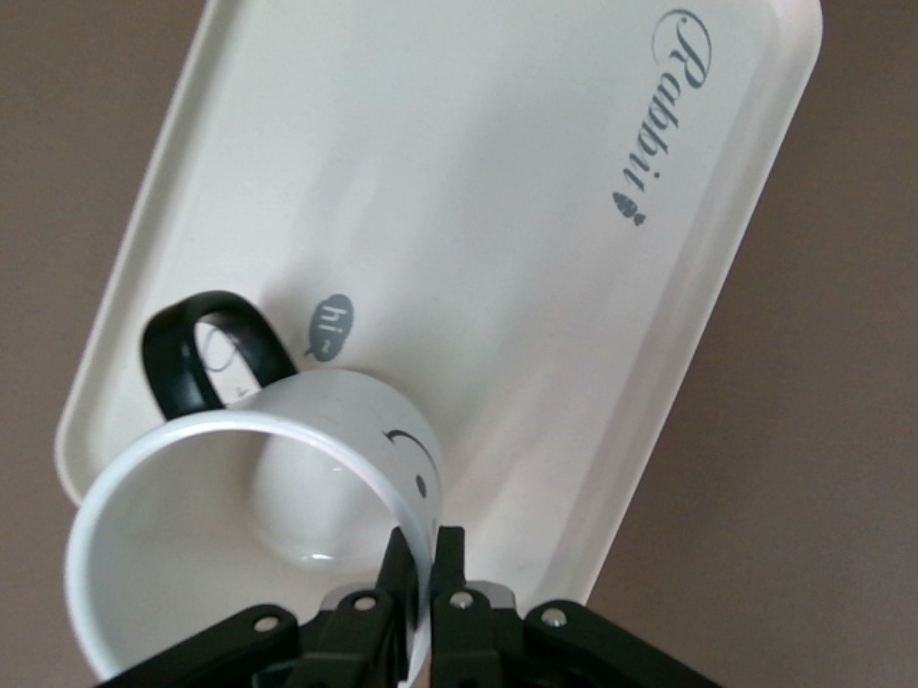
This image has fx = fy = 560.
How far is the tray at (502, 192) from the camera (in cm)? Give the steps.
True size ≈ 23.1 cm
Edges: (154, 150), (698, 339)
Size in the image = √((698 - 154)² + (339 - 150)²) = 576 px
Distance from the camera = focal length · true size / size in the image = 560 · 23.1 / 576 = 22.5 cm
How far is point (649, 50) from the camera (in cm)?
22.6
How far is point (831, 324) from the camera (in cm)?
24.3
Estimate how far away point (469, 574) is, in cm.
23.7
